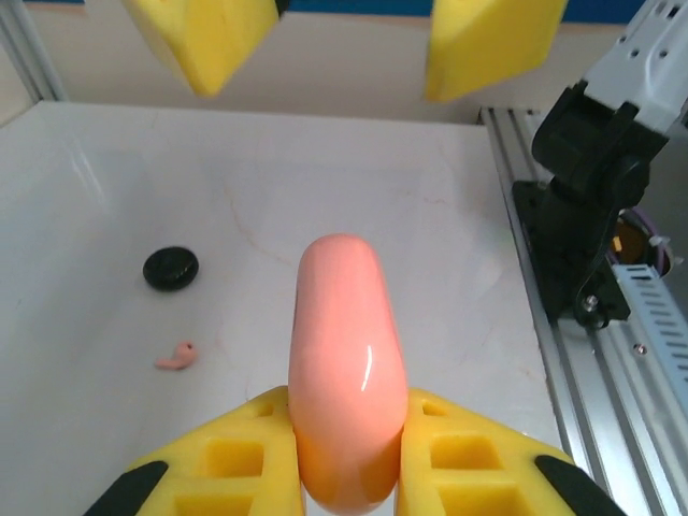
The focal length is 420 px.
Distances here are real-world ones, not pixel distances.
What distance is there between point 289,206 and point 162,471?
42.9 cm

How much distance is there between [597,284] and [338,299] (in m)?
0.381

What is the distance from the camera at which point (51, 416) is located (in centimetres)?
30.3

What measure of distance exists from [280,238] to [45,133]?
16.77 inches

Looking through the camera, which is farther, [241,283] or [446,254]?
[446,254]

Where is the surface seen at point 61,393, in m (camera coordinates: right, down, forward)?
(-0.213, 0.103, 0.315)

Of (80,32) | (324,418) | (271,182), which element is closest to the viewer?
(324,418)

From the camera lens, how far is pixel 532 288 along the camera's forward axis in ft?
1.288

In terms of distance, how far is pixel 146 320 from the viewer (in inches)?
14.34

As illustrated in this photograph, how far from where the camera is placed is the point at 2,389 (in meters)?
0.318

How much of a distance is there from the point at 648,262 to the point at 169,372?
0.455m

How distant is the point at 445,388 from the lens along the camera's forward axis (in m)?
0.319

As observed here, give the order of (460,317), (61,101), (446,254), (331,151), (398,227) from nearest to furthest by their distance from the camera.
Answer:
1. (460,317)
2. (446,254)
3. (398,227)
4. (331,151)
5. (61,101)

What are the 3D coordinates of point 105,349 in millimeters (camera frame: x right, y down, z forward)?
(-195, 76, 343)

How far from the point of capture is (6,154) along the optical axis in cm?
56.0

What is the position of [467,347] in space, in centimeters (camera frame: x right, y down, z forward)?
(10.0, 7.4, 34.5)

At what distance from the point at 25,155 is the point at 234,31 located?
0.621 metres

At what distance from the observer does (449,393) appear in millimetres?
315

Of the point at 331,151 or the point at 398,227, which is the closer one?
the point at 398,227

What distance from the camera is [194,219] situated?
46.3 cm

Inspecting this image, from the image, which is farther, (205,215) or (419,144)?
(419,144)

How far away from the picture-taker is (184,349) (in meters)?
0.329

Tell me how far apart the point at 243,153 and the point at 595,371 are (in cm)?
46.5
